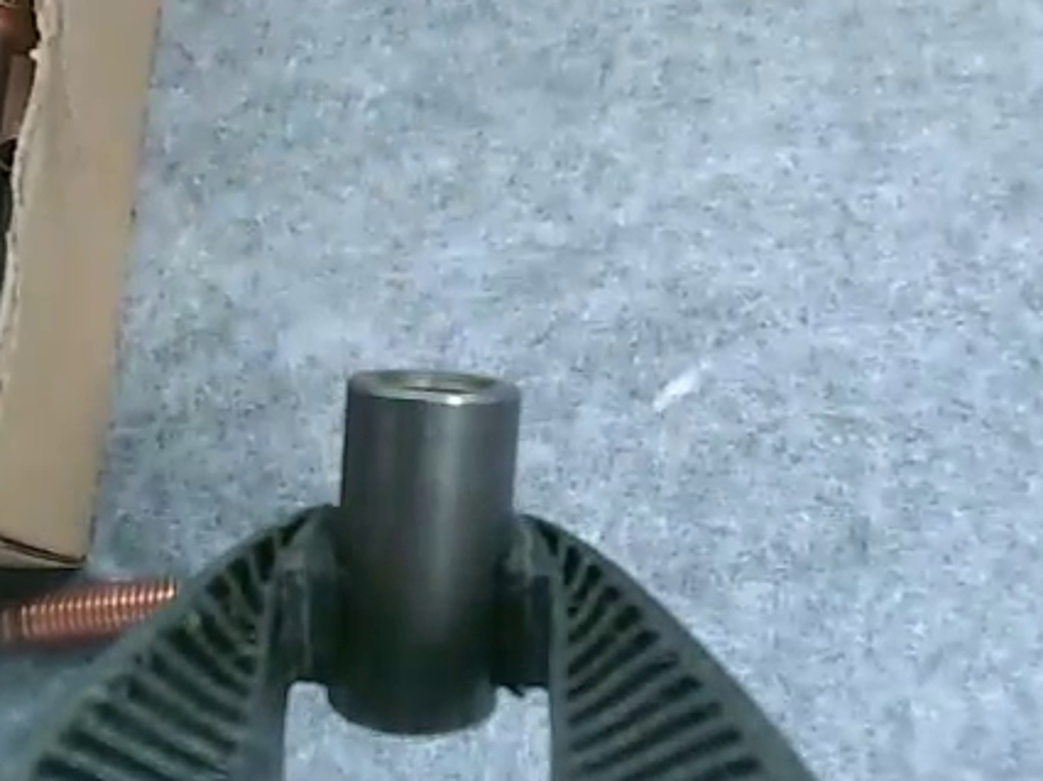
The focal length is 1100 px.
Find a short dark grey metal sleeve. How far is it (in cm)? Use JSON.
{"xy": [427, 515], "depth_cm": 11.1}
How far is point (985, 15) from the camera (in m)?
0.224
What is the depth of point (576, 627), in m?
0.105
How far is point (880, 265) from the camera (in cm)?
20.8
